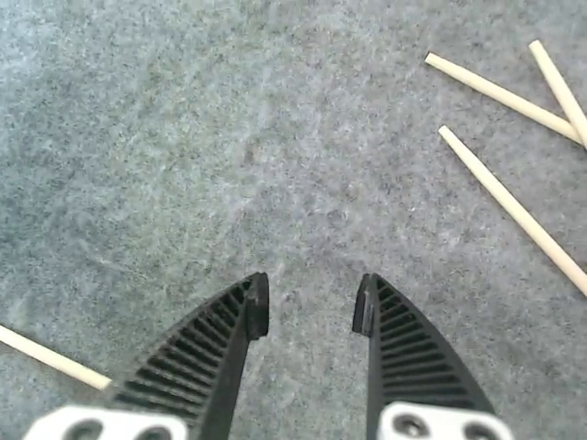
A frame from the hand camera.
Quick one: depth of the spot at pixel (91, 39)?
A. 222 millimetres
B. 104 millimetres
A.
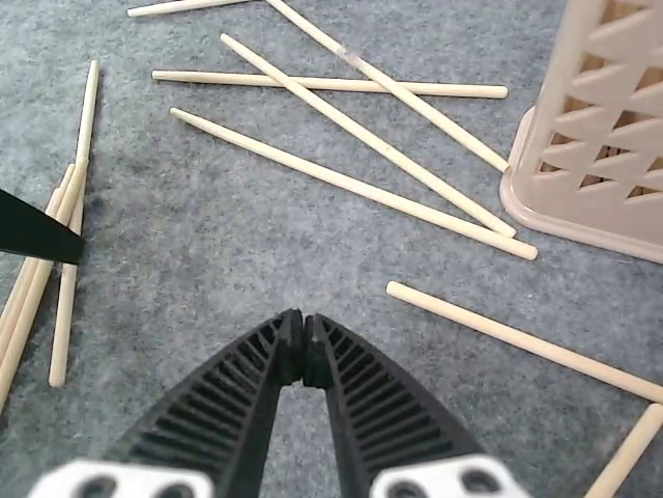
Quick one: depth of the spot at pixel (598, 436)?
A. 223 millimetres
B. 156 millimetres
B.
